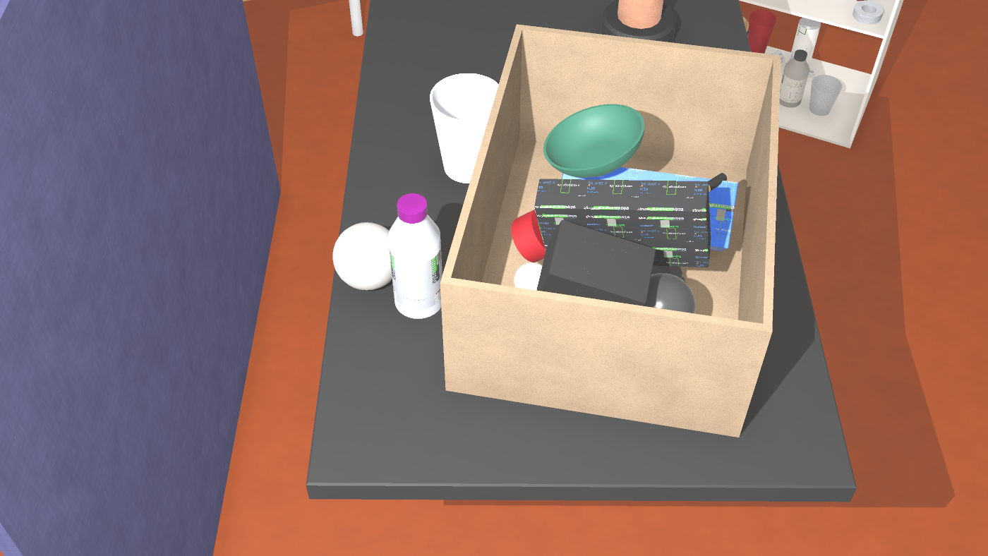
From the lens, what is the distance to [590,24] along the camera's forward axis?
1.545 metres

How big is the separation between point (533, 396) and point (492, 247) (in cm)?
22.0

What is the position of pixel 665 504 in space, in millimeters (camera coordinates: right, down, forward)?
(314, 413, 2007)

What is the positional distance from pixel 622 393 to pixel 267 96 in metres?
1.905

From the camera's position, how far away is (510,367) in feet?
3.548

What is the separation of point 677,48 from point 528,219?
0.872 feet

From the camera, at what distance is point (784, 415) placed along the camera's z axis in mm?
1114

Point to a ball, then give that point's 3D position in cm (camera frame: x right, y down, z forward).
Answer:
[363,256], at (-13.8, -2.3, 116.7)

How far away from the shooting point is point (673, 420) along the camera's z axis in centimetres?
109.7

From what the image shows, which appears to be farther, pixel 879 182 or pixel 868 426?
pixel 879 182

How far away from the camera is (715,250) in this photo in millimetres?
1254

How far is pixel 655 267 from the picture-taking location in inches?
48.73

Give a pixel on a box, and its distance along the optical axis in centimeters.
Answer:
(596,266), 105.0 centimeters

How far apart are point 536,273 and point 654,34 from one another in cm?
46.5

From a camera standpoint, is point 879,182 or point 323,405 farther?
point 879,182

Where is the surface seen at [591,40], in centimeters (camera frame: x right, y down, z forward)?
(11.0, -27.0, 125.0)

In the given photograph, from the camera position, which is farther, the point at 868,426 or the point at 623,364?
the point at 868,426

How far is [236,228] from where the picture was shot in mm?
2103

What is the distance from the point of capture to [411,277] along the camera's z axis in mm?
1144
